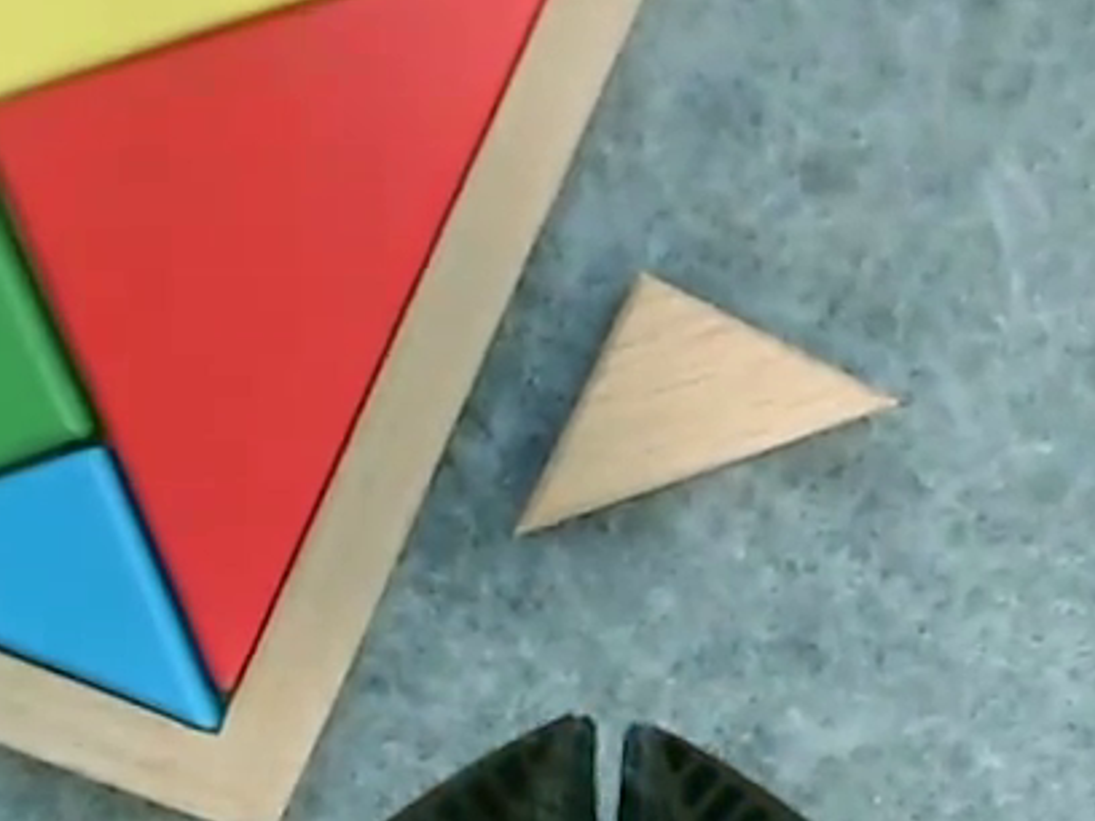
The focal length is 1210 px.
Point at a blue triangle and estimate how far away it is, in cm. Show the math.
Location: (33, 559)
Edge pixels: (3, 647), (80, 452)
Apparent span = sqrt((80 - 3)**2 + (647 - 452)**2) = 210 px
Physical span ~ 2.3 cm
Distance = focal length * physical span / apparent span = 1210 * 2.3 / 210 = 13.3 cm
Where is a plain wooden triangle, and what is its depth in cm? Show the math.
Location: (693, 393)
Edge pixels: (641, 278), (708, 470)
Apparent span = sqrt((708 - 641)**2 + (470 - 278)**2) = 203 px
Physical span ~ 2.4 cm
Distance = focal length * physical span / apparent span = 1210 * 2.4 / 203 = 14.3 cm
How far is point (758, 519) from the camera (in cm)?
15.1
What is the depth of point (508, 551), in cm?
14.8
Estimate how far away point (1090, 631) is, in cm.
15.6
